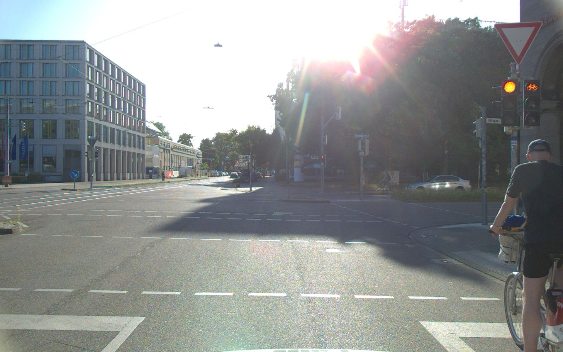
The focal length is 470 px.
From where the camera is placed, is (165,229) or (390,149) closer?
(165,229)

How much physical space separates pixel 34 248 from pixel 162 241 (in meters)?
2.62

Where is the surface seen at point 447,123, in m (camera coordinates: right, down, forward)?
(16.43, -4.82, 48.18)

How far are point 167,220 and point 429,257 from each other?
896 centimetres

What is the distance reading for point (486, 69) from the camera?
43.0 metres

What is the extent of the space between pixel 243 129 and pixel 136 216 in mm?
61988

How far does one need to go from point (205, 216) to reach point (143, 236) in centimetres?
560

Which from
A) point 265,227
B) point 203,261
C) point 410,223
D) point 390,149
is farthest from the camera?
point 390,149

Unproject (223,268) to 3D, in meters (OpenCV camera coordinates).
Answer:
(-1.03, 1.51, 7.86)

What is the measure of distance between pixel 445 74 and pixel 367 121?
7.92 m

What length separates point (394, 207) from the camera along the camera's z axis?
21.1 m

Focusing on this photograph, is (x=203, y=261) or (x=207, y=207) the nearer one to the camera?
(x=203, y=261)

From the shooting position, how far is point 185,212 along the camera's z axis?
1826cm

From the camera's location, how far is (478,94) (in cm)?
4375

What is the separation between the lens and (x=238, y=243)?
10.6m

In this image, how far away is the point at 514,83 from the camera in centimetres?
842

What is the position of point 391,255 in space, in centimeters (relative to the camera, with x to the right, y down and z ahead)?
(211, 157, 947)

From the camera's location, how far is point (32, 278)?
6.85 m

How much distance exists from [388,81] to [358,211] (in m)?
28.0

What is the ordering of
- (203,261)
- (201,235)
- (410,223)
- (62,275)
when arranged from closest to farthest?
(62,275) < (203,261) < (201,235) < (410,223)

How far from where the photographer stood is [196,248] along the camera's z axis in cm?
990

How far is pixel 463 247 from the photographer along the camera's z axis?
34.4ft

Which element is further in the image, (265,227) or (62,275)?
(265,227)
